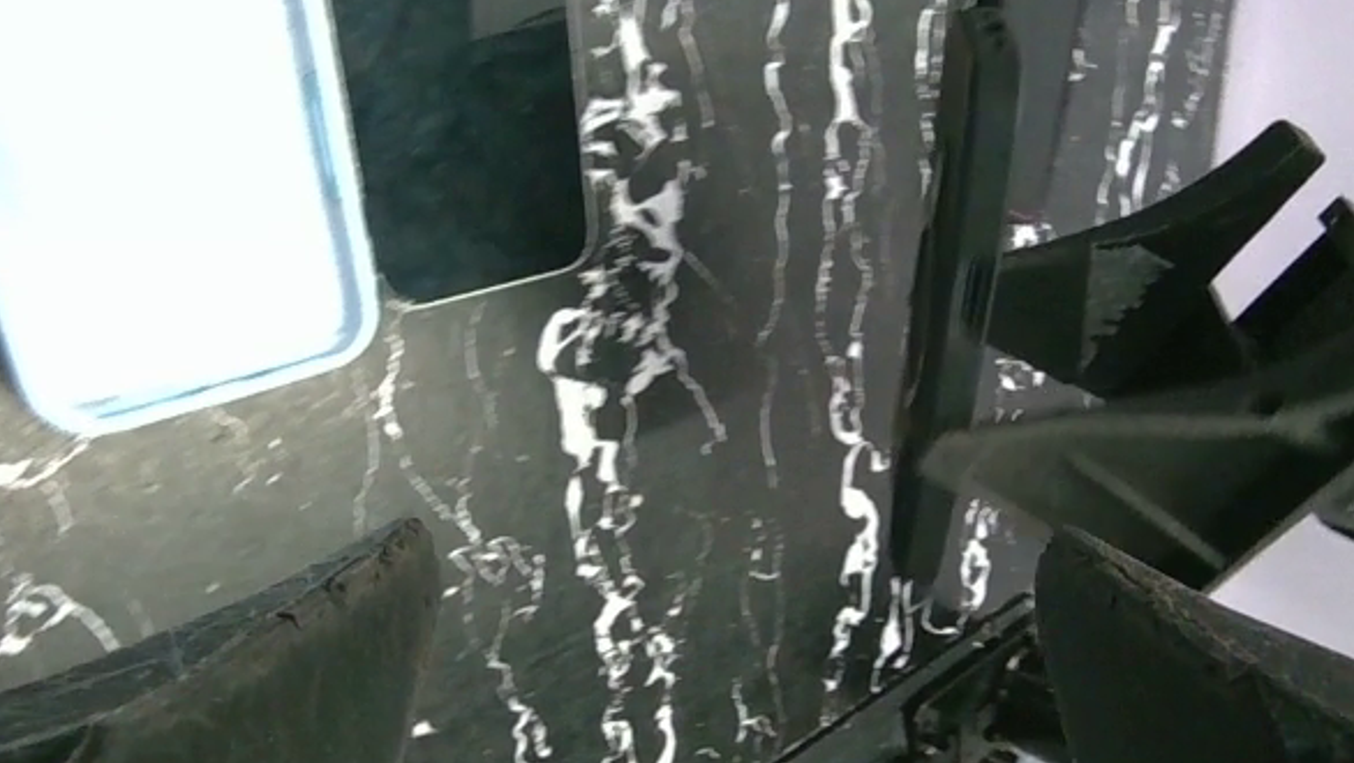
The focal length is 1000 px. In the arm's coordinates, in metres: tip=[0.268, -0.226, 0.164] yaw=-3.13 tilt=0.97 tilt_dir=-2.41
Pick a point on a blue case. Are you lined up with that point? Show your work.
Blue case: at (112, 130)
Where the gripper would land if lowered straight down: (305, 372)
Gap right in the image ≈ -0.032 m
Gap up in the image ≈ 0.057 m
Image right, in the arm's axes = (cos(yaw), sin(yaw)) = (cos(-3.13), sin(-3.13)) = (-1.000, -0.012)
Image up, in the arm's axes = (-sin(yaw), cos(yaw)) = (0.012, -1.000)
Move = gap right × image right + gap up × image up = -0.032 × (-1.000, -0.012) + 0.057 × (0.012, -1.000) = (0.033, -0.057) m
Goal = tip + move = (0.268, -0.226) + (0.033, -0.057) = (0.301, -0.283) m
Length of the move = √(0.033² + (-0.057)²) = 0.066 m
Lined up (within 0.02 m)? 0.066 ≥ 0.02, so no
